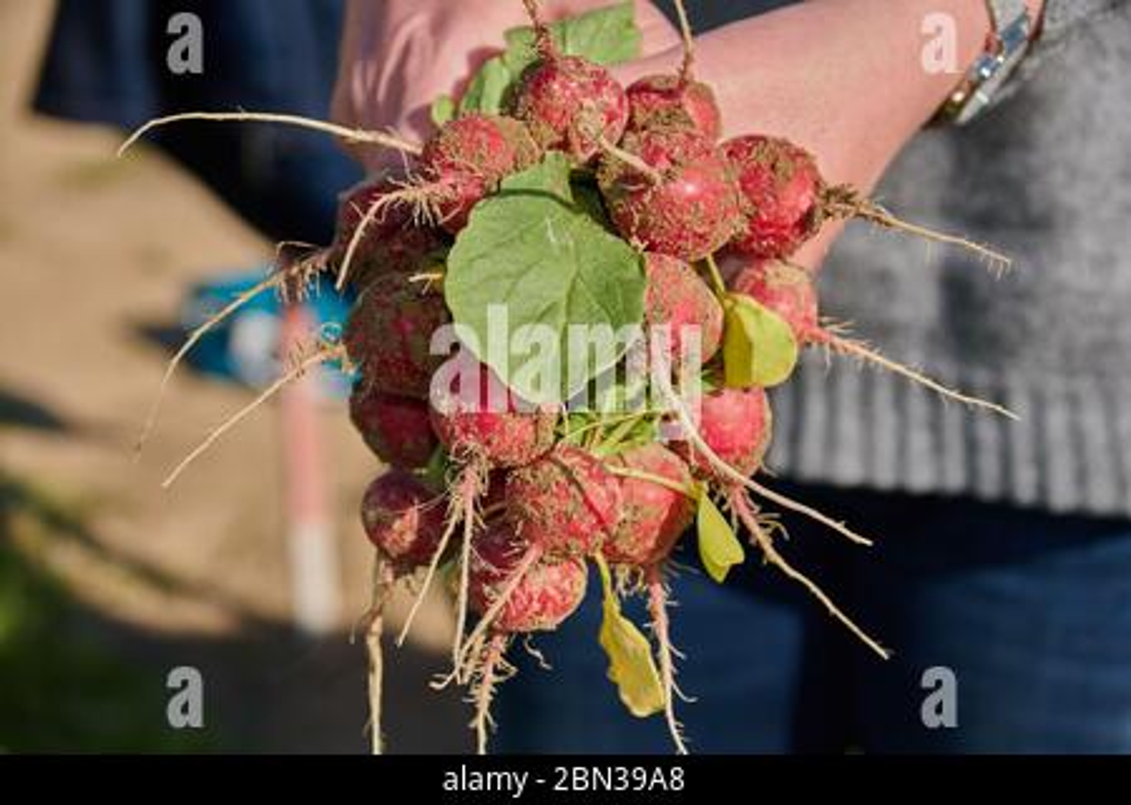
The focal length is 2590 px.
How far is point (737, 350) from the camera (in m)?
0.64
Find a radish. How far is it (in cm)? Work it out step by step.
Location: (805, 199)
Endpoints: (737, 177), (1009, 262)
Size in the image = sqrt((1009 - 737)^2 + (262 - 177)^2) = 285 px
Actual size: about 7.2 cm
Distance = focal length * actual size / size in the image = 2590 * 7.2 / 285 = 65.4 cm
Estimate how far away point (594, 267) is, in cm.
62.0
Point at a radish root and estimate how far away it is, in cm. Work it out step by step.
Location: (277, 119)
Endpoints: (136, 129), (418, 147)
Size in the image = sqrt((418 - 136)^2 + (147 - 129)^2) = 283 px
Actual size: about 7.2 cm
Distance = focal length * actual size / size in the image = 2590 * 7.2 / 283 = 65.9 cm
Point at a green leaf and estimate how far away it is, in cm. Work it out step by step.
Location: (541, 288)
Endpoints: (503, 189), (581, 388)
Size in the image = sqrt((581 - 503)^2 + (388 - 189)^2) = 214 px
Actual size: about 5.1 cm
Distance = focal length * actual size / size in the image = 2590 * 5.1 / 214 = 61.7 cm
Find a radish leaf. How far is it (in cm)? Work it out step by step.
Location: (629, 655)
Endpoints: (599, 559), (647, 715)
Size in the image = sqrt((647 - 599)^2 + (715 - 559)^2) = 163 px
Actual size: about 4.1 cm
Distance = focal length * actual size / size in the image = 2590 * 4.1 / 163 = 65.1 cm
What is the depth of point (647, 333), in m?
0.62
